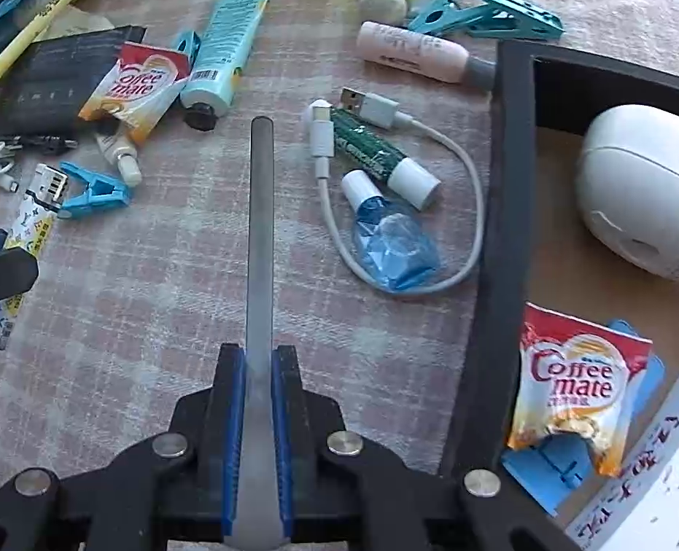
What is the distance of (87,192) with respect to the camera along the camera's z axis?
20.9cm

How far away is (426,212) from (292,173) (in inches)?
2.55

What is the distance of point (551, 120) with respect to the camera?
0.594ft

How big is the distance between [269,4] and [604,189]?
0.21 m

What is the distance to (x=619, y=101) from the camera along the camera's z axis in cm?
15.5

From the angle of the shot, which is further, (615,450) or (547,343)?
(547,343)

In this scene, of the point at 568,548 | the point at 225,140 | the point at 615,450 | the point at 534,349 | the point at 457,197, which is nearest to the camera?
the point at 568,548

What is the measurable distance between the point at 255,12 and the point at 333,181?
0.398 ft

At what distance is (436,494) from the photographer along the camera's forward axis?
7.2cm

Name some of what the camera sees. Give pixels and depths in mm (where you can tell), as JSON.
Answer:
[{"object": "white rounded case", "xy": [647, 199]}, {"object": "pink bottle", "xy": [416, 53], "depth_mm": 191}, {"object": "flat grey metal strip", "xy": [257, 229]}, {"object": "white USB cable", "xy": [378, 109]}, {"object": "small blue bottle", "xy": [392, 235], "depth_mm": 176}, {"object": "green tube", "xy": [366, 151], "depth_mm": 186}]

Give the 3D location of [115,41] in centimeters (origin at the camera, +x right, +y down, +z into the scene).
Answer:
(-13.6, -14.7, 22.8)

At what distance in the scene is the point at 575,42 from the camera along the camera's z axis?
0.20 meters

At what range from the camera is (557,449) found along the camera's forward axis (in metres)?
0.15

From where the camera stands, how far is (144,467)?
0.229 feet

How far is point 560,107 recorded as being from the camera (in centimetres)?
17.1

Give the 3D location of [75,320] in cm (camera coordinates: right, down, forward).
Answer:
(-13.7, 2.6, 20.7)

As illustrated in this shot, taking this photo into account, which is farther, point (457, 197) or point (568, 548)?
point (457, 197)
